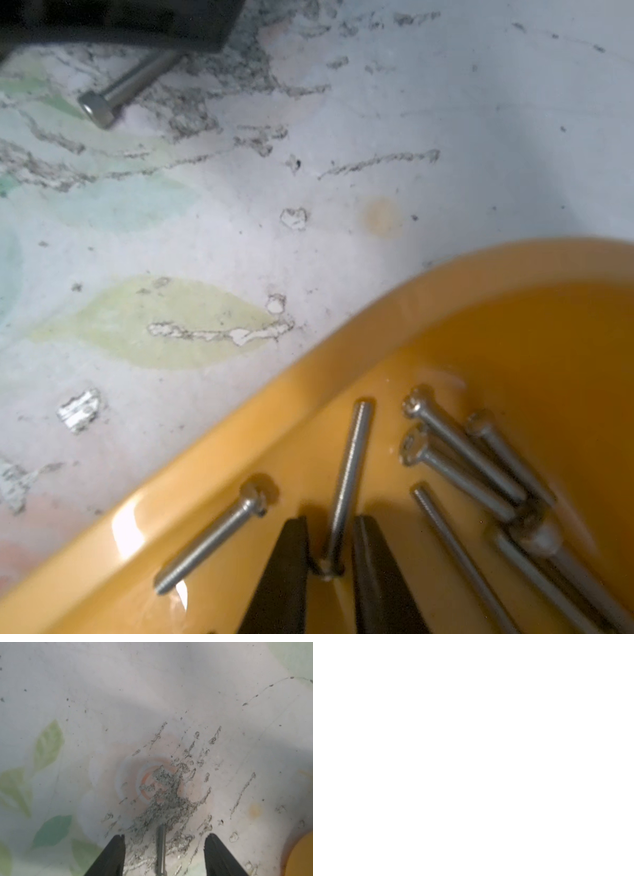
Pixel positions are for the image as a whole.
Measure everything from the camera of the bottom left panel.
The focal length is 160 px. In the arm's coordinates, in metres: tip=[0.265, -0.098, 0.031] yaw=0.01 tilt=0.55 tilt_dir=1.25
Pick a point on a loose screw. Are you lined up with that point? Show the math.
Loose screw: at (160, 849)
Where the gripper would land: (158, 821)
Error right in the picture ≈ 0.002 m
Error up in the picture ≈ -0.019 m
Picture right, in the arm's axes = (cos(yaw), sin(yaw)) = (cos(0.01), sin(0.01)) = (1.000, 0.010)
Picture up, in the arm's axes = (-sin(yaw), cos(yaw)) = (-0.010, 1.000)
Move = error right · picture right + error up · picture up = 0.002 · (1.000, 0.010) + (-0.019) · (-0.010, 1.000) = (0.002, -0.019) m
Goal = tip + move = (0.265, -0.098) + (0.002, -0.019) = (0.267, -0.117) m
Length of the move = √(0.002² + (-0.019)²) = 0.019 m
Lined up (within 0.02 m)? 0.019 < 0.02, so yes
